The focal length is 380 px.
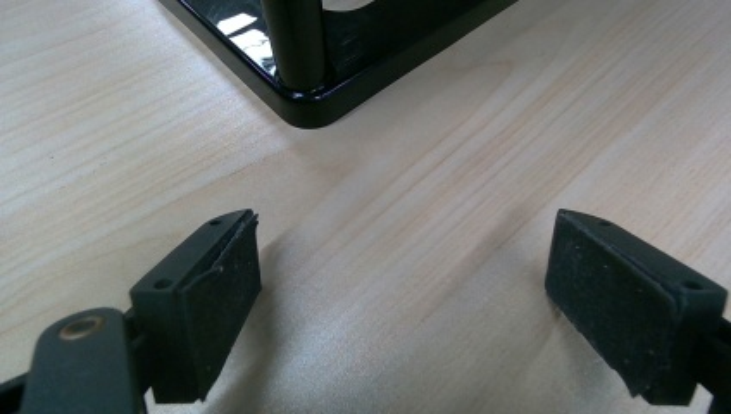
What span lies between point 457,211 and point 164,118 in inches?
4.16

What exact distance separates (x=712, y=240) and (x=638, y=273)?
0.240 feet

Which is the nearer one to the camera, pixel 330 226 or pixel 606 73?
pixel 330 226

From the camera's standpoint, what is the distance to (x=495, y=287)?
0.103 meters

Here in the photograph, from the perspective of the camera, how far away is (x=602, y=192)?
0.118 metres

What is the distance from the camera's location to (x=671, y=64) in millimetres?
146

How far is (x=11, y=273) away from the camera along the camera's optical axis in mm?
104

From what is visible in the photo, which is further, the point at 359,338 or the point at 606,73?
the point at 606,73

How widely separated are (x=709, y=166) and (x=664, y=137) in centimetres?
1.6

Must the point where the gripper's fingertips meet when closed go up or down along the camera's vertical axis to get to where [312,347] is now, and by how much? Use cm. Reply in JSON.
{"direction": "down", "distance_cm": 2.8}

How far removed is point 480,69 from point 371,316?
4.03 inches

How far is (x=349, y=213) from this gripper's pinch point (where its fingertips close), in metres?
0.016

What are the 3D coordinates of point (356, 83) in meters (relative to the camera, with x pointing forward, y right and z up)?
(0.126, -0.003, 0.042)

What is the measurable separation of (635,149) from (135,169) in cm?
16.7

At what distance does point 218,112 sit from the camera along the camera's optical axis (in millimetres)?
133

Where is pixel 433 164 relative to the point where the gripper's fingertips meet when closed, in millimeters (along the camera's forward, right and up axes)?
(9, 12, 21)

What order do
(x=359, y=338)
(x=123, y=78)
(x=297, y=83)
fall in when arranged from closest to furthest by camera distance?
(x=359, y=338)
(x=297, y=83)
(x=123, y=78)

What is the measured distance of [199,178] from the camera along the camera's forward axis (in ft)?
0.392

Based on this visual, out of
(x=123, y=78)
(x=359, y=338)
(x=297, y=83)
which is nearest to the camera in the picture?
(x=359, y=338)

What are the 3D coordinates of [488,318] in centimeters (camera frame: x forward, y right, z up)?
(9.9, 3.3, -3.0)

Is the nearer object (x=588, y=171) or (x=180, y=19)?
(x=588, y=171)

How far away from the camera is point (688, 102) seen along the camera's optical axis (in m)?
0.136

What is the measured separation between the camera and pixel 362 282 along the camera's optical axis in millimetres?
104

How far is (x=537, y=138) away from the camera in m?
0.128

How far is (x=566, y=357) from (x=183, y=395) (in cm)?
8.8

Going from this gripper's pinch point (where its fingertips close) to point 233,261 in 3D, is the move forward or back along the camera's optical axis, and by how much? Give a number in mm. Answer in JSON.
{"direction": "back", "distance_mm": 37}

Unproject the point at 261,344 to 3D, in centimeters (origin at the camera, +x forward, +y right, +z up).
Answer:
(9.6, -2.7, -3.5)
